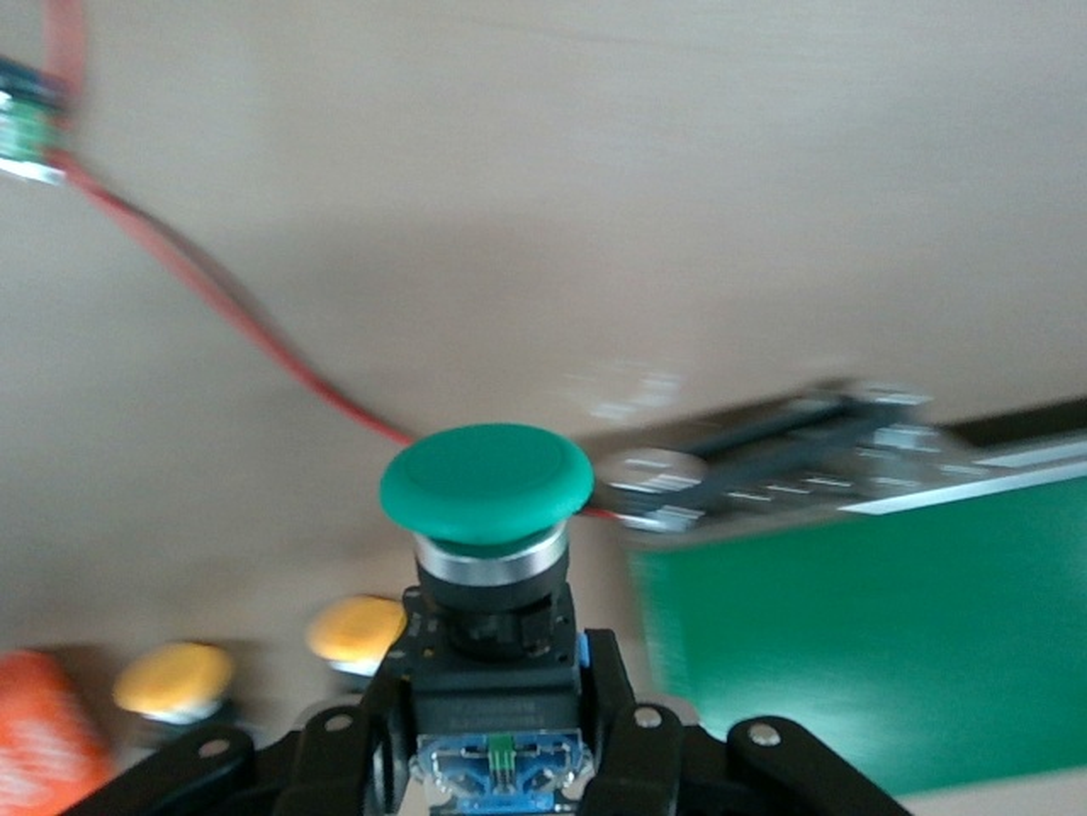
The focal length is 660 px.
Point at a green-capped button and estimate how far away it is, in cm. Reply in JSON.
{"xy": [488, 485], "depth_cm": 11.8}
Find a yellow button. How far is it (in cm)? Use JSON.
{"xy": [357, 629], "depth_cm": 29.7}
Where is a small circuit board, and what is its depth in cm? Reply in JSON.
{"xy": [31, 101], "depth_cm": 22.7}
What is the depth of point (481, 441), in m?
0.133
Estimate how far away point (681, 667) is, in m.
0.255
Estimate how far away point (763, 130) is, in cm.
24.9
